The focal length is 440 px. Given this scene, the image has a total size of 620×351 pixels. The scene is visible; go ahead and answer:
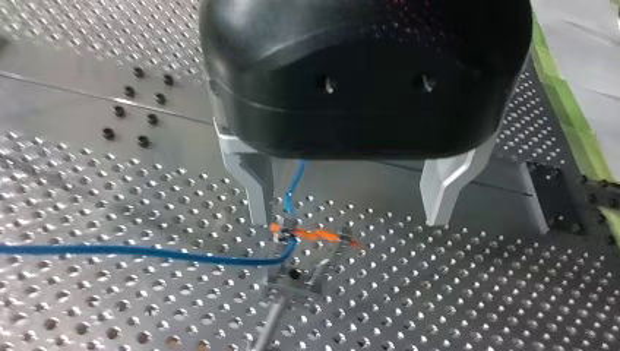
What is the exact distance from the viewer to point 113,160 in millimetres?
388

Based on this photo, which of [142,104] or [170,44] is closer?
[142,104]

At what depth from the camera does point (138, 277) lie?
0.330m

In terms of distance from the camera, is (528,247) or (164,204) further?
(528,247)

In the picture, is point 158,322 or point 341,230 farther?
point 341,230

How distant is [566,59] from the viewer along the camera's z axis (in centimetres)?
75.2

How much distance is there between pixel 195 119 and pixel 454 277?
0.953 feet

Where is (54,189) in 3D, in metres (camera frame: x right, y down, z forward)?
(-0.208, 0.000, 0.357)

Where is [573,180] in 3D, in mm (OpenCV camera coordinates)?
(315, -11, 542)

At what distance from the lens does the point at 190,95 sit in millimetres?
463

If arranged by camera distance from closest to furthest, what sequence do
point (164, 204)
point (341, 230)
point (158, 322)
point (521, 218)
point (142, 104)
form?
point (158, 322) → point (164, 204) → point (341, 230) → point (142, 104) → point (521, 218)

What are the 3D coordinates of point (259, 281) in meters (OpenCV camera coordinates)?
(-0.044, 0.073, 0.352)

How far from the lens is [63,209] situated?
0.348 m

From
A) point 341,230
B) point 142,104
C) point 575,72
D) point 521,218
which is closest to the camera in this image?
point 341,230

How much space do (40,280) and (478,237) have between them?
14.91 inches

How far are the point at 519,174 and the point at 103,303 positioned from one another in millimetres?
451

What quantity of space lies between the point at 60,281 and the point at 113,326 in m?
0.052

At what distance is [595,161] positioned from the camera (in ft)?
1.927

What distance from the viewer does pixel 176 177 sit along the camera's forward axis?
1.294 ft

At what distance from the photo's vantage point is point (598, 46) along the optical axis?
2.698ft

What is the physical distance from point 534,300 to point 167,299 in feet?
1.063

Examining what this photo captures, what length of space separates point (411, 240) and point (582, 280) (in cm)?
18.4

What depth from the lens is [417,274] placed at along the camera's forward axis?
1.299 feet
